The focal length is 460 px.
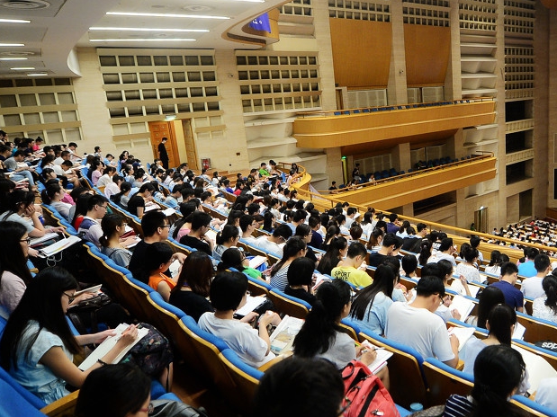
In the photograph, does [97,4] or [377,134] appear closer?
[97,4]

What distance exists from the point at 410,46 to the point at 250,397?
17.5 meters

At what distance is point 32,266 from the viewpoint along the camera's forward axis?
455 centimetres

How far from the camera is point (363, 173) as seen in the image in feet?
58.7

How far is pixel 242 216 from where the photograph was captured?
630cm

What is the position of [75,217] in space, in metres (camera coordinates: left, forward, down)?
(2.16, 6.02, 0.09)

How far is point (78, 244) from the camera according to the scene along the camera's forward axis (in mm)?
5165

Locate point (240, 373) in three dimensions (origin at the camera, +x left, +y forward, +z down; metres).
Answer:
(0.14, 2.35, 0.78)

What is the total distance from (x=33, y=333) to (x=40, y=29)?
22.1 ft

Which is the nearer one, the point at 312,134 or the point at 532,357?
the point at 532,357

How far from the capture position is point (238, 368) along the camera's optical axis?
94.6 inches

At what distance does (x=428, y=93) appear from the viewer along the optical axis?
18.8m

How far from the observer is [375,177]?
16.2 metres

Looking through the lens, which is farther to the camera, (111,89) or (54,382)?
(111,89)

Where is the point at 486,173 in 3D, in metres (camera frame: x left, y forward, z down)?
(-8.82, 17.97, -1.47)

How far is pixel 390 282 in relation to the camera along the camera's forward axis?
3.42 meters

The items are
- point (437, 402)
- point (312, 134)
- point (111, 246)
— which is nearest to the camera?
point (437, 402)

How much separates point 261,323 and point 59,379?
40.6 inches

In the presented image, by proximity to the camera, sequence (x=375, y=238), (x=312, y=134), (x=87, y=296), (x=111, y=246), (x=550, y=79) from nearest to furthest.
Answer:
(x=87, y=296), (x=111, y=246), (x=375, y=238), (x=312, y=134), (x=550, y=79)

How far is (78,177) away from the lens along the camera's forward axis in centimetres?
894

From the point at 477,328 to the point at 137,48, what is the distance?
1311 centimetres

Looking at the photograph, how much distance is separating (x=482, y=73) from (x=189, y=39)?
13708 millimetres

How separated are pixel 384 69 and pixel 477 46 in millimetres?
5163
